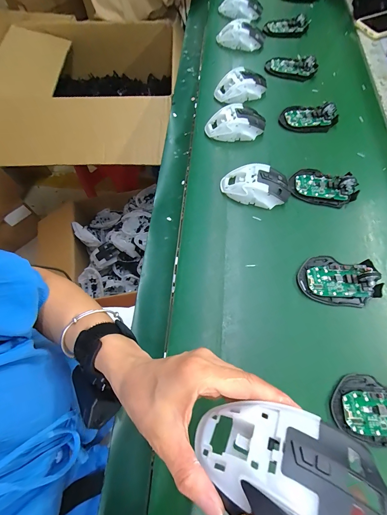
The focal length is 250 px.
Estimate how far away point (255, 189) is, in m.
0.401
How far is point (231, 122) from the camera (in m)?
0.466
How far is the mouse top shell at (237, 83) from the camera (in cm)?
52.8
